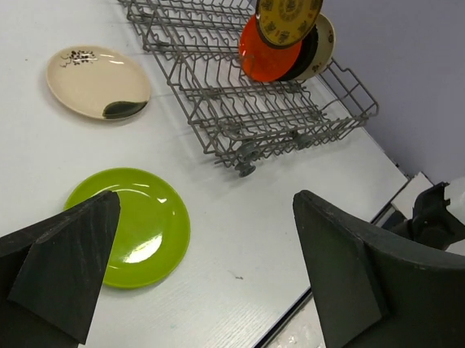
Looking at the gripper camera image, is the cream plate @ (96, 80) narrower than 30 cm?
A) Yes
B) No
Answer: A)
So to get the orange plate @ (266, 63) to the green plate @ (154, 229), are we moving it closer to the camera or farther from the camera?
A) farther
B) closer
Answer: B)
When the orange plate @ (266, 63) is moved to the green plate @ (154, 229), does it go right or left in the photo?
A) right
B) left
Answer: B)
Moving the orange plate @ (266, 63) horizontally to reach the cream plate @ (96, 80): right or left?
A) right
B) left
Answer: B)
